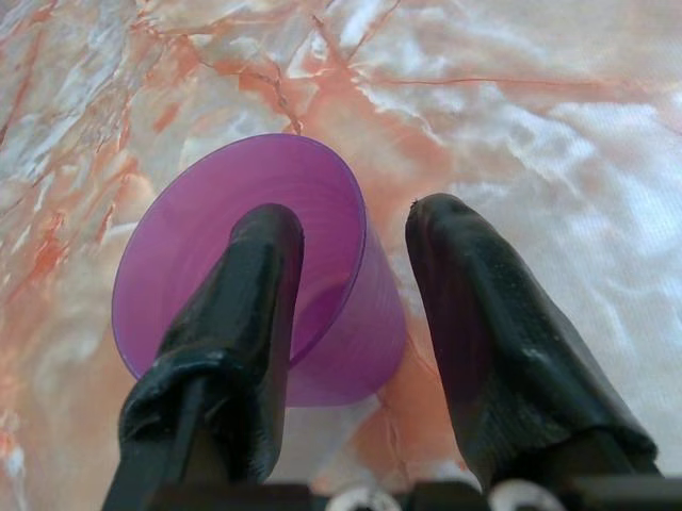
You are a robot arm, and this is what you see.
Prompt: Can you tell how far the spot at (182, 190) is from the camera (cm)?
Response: 14 cm

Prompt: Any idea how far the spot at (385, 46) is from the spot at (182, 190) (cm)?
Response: 16 cm

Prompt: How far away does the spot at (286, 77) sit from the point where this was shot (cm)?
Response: 27 cm

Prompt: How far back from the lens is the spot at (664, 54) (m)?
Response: 0.17 m

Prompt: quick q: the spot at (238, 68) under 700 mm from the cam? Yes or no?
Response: yes

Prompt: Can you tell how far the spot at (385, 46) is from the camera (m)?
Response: 0.24 m

